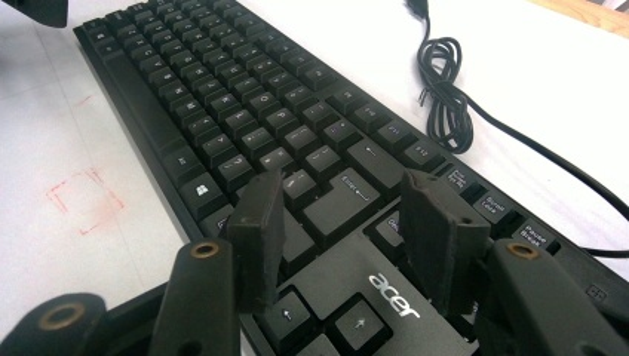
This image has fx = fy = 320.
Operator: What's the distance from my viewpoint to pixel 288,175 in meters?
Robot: Pixel 288,175 sits about 0.160 meters away.
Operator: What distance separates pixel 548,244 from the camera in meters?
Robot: 0.131 meters.
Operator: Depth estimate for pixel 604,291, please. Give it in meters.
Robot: It's roughly 0.119 meters from the lens.
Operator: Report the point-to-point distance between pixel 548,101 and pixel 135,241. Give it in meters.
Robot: They're about 0.273 meters apart.
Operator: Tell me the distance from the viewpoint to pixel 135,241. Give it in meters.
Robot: Maybe 0.162 meters.
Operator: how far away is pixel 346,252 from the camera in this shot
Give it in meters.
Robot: I'd estimate 0.137 meters.
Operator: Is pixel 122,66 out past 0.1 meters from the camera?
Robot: Yes.
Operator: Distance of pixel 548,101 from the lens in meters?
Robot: 0.222 meters.
